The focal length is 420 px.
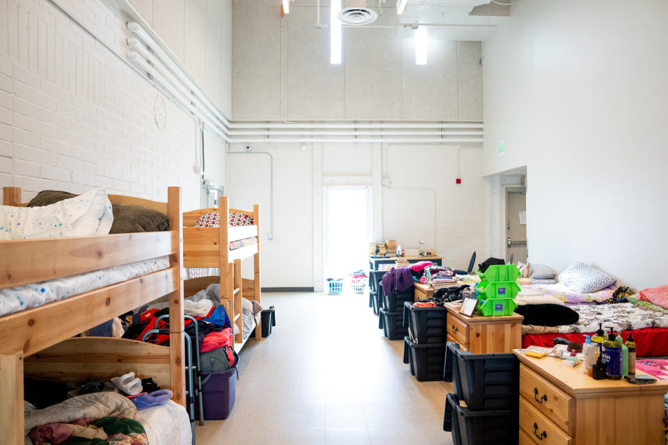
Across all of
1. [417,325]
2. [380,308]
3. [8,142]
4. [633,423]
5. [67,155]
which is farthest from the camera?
[380,308]

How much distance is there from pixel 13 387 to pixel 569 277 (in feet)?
18.5

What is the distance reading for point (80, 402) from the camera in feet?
6.60

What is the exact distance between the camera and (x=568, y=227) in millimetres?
5855

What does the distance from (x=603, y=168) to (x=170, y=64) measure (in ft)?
17.9

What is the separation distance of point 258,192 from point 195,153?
2.30m

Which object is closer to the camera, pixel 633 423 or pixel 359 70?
pixel 633 423

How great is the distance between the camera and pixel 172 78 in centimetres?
518

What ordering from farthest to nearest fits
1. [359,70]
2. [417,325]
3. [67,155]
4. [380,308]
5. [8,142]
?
[359,70]
[380,308]
[417,325]
[67,155]
[8,142]

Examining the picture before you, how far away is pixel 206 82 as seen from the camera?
6621 millimetres

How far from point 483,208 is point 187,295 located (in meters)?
6.38

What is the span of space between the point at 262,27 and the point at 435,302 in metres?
6.95

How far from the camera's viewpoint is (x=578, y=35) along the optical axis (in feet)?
18.3

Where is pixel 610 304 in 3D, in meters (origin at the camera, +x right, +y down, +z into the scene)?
(2.72, 0.81, 4.09)

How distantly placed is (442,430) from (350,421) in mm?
657

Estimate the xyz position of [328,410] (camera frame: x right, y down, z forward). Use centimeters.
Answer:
(-5, 146, 324)

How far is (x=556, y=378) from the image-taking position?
79.2 inches

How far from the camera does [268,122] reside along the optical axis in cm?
853

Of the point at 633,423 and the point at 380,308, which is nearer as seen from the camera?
the point at 633,423

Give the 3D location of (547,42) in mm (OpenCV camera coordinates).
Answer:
(3224, -2729, 6301)

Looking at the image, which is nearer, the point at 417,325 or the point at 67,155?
the point at 67,155

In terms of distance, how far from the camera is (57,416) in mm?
1875

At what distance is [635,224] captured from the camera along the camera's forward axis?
459 centimetres
